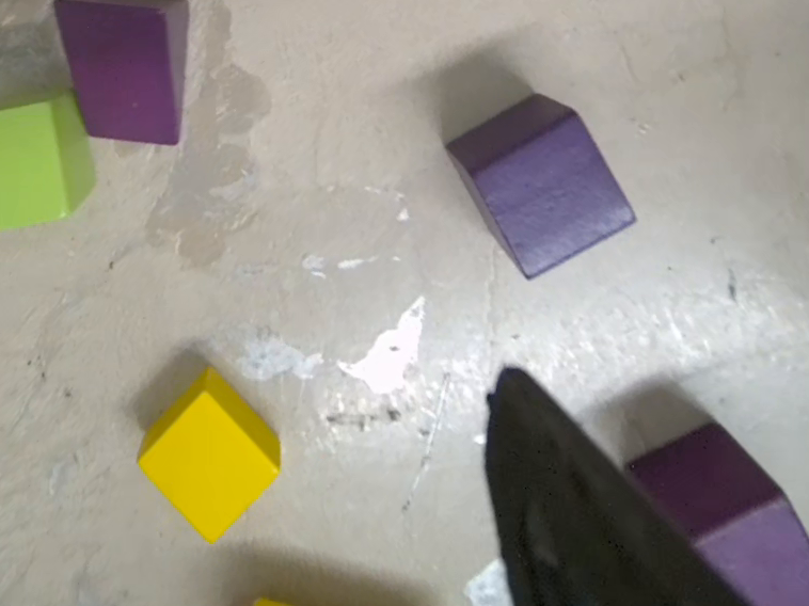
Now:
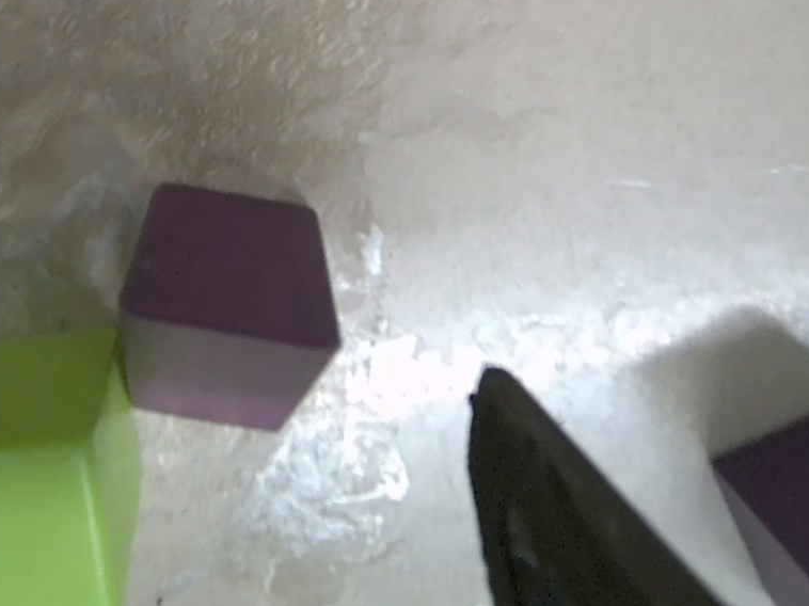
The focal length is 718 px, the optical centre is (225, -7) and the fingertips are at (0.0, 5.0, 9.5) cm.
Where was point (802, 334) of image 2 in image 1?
[493, 59]
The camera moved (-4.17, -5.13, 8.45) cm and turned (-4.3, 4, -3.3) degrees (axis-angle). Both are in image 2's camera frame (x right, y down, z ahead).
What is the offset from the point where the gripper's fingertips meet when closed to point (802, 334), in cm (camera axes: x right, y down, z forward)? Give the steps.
In image 1: (493, 59)
Lens distortion: small
Without the rotation = (493, 59) rotated by (4.3, -4, 3.3) degrees = (434, 18)
Disparity in x = 434 − 802 = -368 px
Pixels from centre = 434 − 225 = 209 px
Depth = (focal length × move right − pixels from centre × move ahead) ÷ disparity = (718 × (-4.17) − 209 × 8.45) ÷ (-368) = (-2994.06 − 1766.05) ÷ (-368) = -4760.11 ÷ (-368) = 12.9 cm
Right of the camera ≈ 10.4 cm
Down from the camera ≈ 5.8 cm
From the fingertips = (right, down, depth) − fingertips = (10.4, 5.8, 12.9) − (0.0, 5.0, 9.5) = (10.4, 0.8, 3.4) cm
Would closing now pinch that exact spot? no
